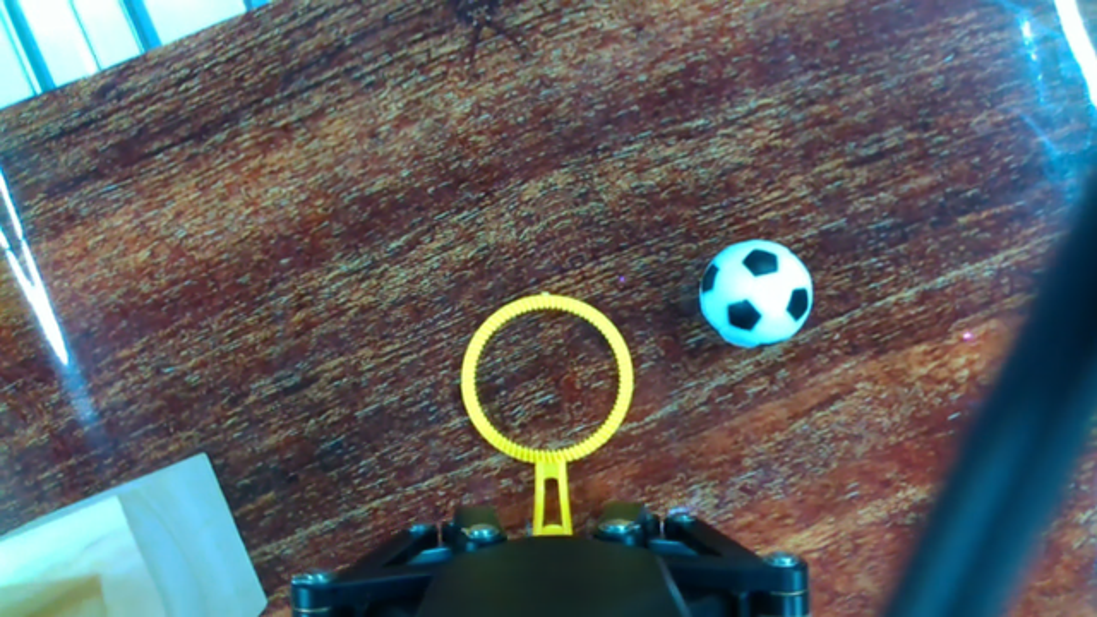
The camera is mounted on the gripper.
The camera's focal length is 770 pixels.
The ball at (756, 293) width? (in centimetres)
Approximately 3.4 centimetres.
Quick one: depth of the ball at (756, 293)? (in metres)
Approximately 0.232 metres.
